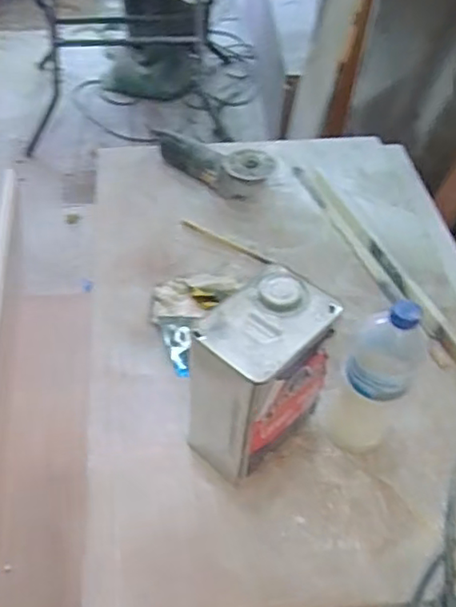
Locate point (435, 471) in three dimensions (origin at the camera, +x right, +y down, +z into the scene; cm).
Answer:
(26.7, 21.9, 80.7)

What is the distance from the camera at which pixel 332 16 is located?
5.100 ft

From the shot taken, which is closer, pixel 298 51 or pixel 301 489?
pixel 301 489

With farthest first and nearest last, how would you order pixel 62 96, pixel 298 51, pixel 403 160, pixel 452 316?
pixel 62 96 > pixel 298 51 > pixel 403 160 > pixel 452 316

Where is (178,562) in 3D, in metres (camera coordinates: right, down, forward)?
(-0.059, 0.308, 0.710)

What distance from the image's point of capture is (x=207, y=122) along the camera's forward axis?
228.0cm

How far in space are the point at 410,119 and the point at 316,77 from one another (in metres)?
0.391

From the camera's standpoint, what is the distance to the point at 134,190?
1.250 metres

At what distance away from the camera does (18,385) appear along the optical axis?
1.495 metres

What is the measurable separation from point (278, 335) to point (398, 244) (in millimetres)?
519

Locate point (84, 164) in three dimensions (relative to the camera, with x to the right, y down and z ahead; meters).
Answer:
(-0.522, -0.506, 2.168)

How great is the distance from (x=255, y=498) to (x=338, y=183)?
684 millimetres

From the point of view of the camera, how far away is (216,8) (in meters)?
2.563

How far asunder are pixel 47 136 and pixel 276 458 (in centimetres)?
171.7

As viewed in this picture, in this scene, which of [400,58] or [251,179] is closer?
[251,179]

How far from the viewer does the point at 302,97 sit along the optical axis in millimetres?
1782

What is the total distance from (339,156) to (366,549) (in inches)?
31.02

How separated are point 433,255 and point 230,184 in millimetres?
376

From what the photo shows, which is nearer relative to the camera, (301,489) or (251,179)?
(301,489)

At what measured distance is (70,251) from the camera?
1830 millimetres

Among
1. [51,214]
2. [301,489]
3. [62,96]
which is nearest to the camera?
[301,489]

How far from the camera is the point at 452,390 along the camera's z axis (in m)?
0.882

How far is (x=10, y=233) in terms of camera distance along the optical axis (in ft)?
6.263
